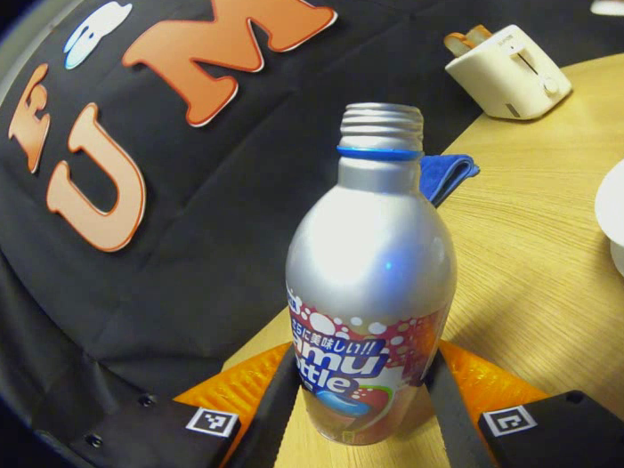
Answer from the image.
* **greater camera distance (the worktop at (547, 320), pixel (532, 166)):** Pixel (532, 166).
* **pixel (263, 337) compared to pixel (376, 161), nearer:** Pixel (376, 161).
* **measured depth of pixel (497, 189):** 11.3 inches.
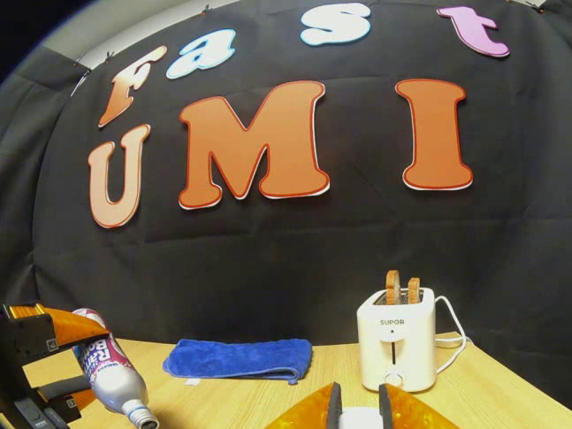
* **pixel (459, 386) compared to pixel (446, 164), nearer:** Pixel (459, 386).
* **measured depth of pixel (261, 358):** 20.1 inches.
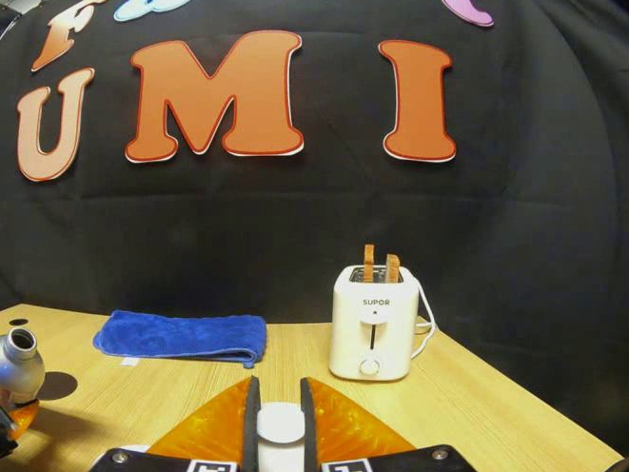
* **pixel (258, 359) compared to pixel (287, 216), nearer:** Pixel (258, 359).
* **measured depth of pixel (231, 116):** 20.6 inches.
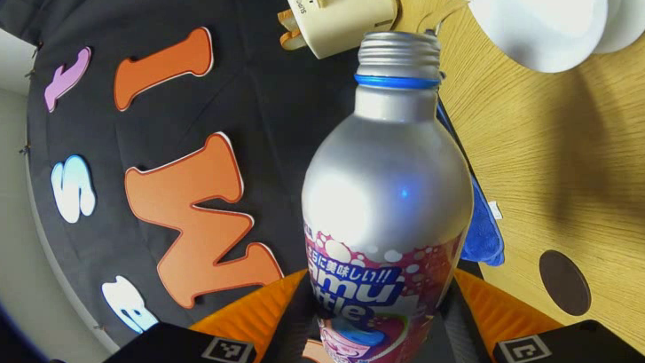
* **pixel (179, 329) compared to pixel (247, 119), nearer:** Pixel (179, 329).
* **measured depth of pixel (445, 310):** 4.4 inches.
